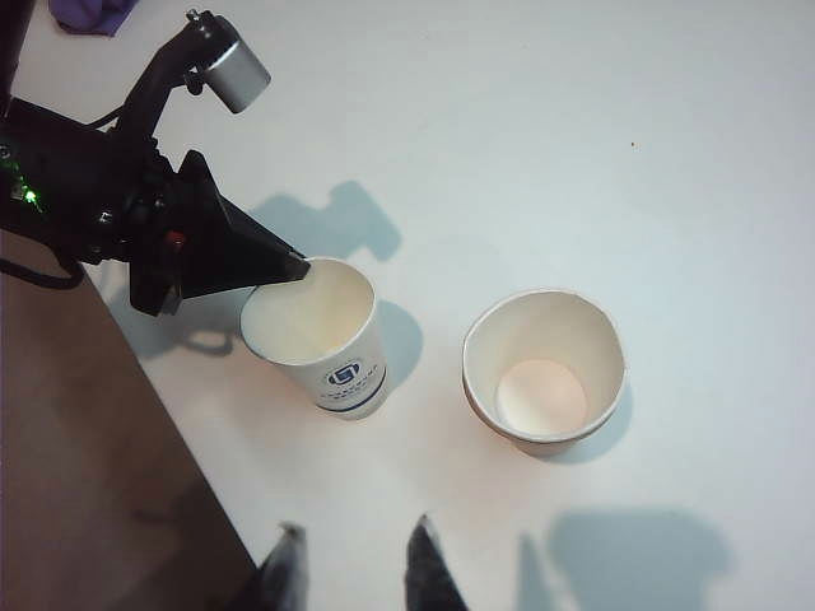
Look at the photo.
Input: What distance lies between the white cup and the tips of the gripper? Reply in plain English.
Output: The fingertips are 0.266 metres from the white cup.
